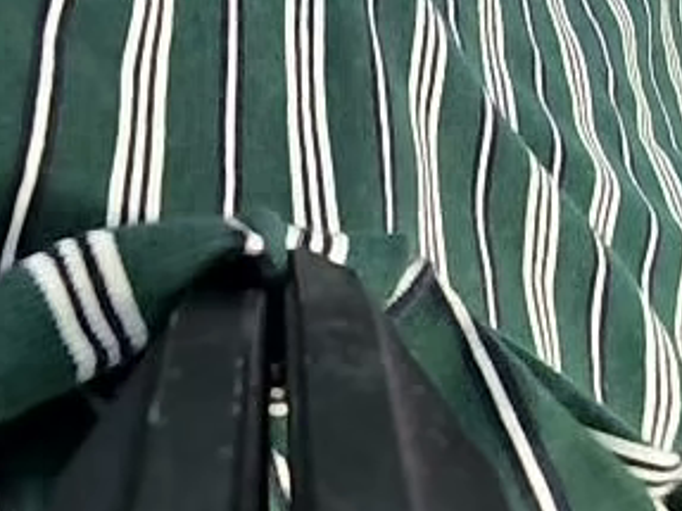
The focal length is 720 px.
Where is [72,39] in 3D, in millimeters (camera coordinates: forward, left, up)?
(118, 46, 37)

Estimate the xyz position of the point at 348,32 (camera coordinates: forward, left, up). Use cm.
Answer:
(16.4, -0.2, 5.2)

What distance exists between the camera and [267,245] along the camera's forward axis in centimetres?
9.5

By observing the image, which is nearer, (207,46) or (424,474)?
(424,474)

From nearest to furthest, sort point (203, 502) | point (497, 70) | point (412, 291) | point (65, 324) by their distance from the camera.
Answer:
point (203, 502)
point (65, 324)
point (412, 291)
point (497, 70)

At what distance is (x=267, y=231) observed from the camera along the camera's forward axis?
3.94 inches

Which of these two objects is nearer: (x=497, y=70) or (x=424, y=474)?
(x=424, y=474)

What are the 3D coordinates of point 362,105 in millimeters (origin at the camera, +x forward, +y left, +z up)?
(159, -5, 33)

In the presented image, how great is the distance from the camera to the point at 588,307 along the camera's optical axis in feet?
0.596

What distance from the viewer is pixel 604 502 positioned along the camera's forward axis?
0.123 m

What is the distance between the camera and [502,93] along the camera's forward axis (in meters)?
0.200

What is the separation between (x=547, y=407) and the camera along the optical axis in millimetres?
122

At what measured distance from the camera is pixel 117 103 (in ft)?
0.397

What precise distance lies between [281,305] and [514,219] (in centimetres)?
10.4

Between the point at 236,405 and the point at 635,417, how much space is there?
135 mm

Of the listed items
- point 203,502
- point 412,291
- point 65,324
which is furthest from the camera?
point 412,291

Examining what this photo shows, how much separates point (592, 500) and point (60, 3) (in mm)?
121

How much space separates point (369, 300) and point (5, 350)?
42 mm

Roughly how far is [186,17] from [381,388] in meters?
0.095

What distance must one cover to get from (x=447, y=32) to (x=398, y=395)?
140mm

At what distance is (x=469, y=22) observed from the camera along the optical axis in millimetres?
203

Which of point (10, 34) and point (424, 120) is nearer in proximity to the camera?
point (10, 34)

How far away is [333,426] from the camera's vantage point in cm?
6.6
